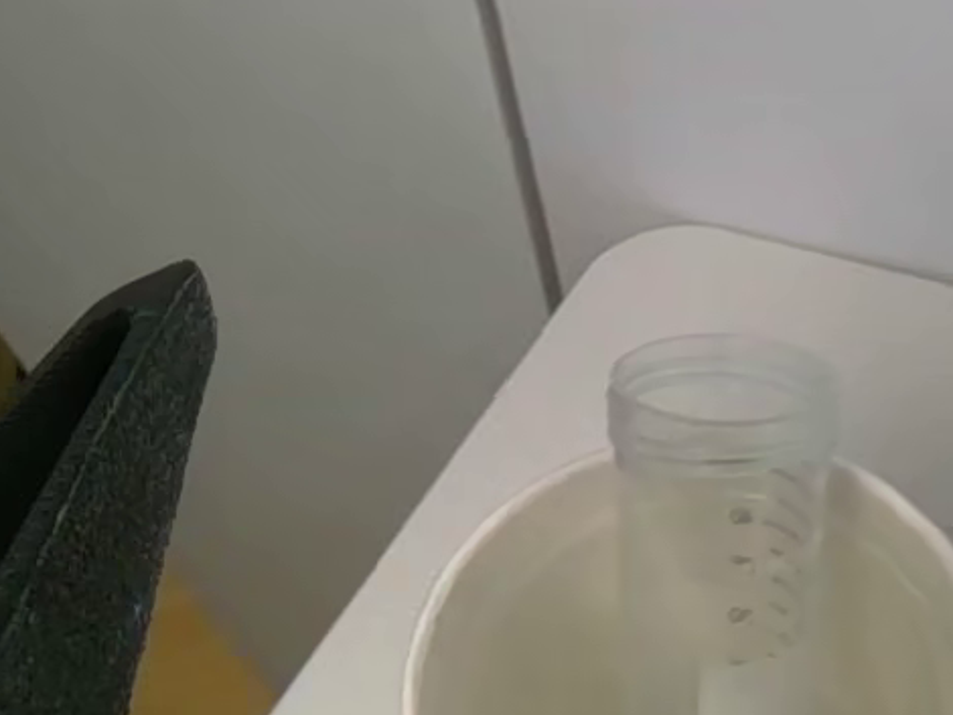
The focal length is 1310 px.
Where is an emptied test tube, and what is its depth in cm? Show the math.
Location: (694, 675)
Endpoints: (624, 643), (811, 647)
Apparent size = sqrt((811 - 624)**2 + (647 - 643)**2) = 187 px
Real size ~ 2.9 cm
Depth = focal length * real size / apparent size = 1310 * 2.9 / 187 = 20.3 cm
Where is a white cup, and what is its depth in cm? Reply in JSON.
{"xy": [516, 645], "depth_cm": 20.3}
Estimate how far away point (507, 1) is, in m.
0.361
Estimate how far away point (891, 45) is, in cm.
30.8
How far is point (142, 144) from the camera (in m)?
0.527
